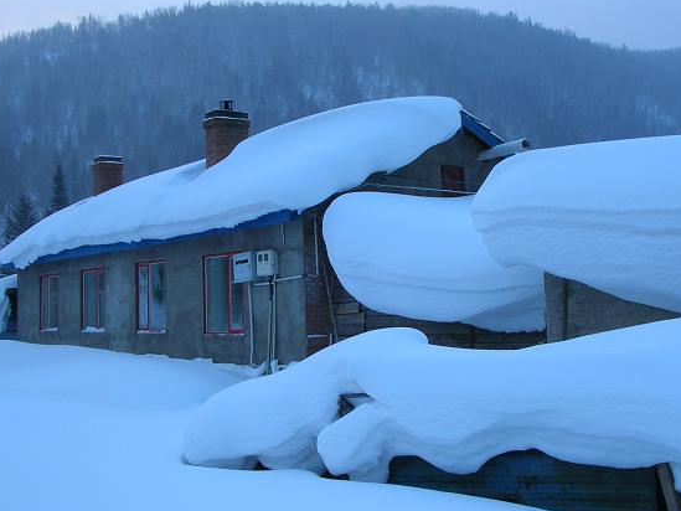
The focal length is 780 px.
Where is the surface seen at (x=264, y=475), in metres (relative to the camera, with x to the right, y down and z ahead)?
(-0.49, 1.44, 5.04)

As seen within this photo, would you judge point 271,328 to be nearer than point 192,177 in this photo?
Yes

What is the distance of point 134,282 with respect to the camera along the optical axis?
1570 centimetres

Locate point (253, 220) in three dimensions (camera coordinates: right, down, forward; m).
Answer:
(-1.33, -0.54, 11.99)

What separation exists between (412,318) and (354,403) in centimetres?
454

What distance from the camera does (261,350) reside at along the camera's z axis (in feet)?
40.9

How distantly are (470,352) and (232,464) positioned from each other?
6.39ft

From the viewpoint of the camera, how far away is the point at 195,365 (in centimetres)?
1350

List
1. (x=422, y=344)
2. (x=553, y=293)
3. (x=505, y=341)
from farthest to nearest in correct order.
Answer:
(x=505, y=341) > (x=553, y=293) > (x=422, y=344)

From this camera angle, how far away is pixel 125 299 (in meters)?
16.0

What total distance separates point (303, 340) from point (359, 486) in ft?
23.3

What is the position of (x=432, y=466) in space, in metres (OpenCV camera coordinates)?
(0.57, 1.32, 4.79)

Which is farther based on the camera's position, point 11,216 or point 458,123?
point 11,216

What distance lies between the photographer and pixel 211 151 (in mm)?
16383

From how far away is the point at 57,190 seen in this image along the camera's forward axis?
57329 mm

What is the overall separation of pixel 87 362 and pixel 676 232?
37.6 ft

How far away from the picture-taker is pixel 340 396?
5169mm

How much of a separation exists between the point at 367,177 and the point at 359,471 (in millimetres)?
7926

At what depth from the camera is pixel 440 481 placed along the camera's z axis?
4.76 meters

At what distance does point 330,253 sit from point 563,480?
21.6ft

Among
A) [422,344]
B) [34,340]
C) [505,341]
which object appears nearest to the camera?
[422,344]

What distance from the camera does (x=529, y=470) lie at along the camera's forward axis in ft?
14.7

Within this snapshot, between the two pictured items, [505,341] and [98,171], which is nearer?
[505,341]
